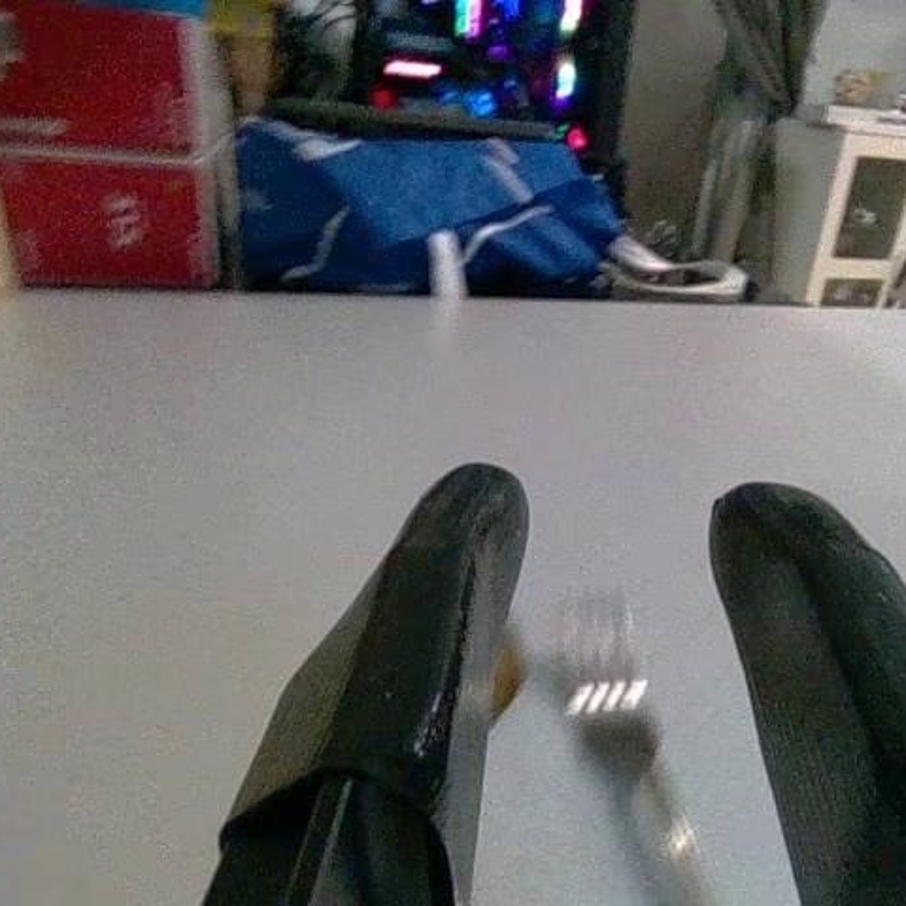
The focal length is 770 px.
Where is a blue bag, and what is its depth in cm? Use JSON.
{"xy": [336, 212], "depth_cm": 68.8}
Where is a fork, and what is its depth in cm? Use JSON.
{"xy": [610, 712], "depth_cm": 24.9}
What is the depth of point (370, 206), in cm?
68.4
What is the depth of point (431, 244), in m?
0.702
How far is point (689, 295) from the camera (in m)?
0.775
